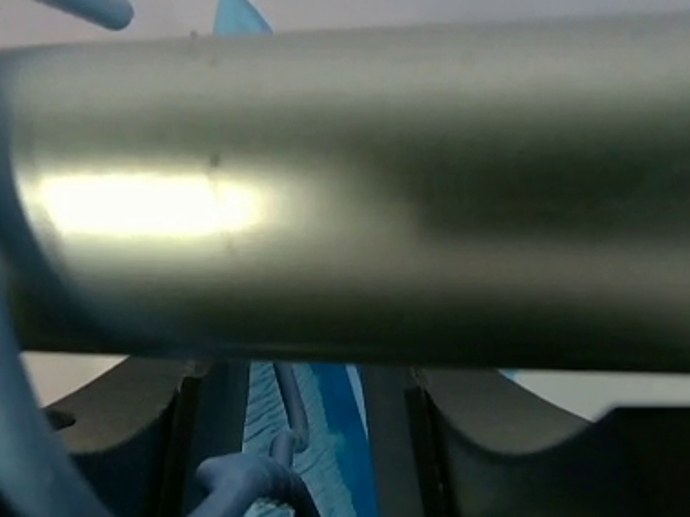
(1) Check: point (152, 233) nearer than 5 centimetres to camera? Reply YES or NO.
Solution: NO.
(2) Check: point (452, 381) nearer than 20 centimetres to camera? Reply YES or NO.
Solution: YES.
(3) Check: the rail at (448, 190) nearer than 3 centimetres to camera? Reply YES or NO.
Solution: NO.
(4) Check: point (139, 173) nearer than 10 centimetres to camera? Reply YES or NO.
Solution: YES.
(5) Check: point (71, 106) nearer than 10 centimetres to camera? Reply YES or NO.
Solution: YES.
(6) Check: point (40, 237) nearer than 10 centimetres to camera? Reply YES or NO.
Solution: YES.
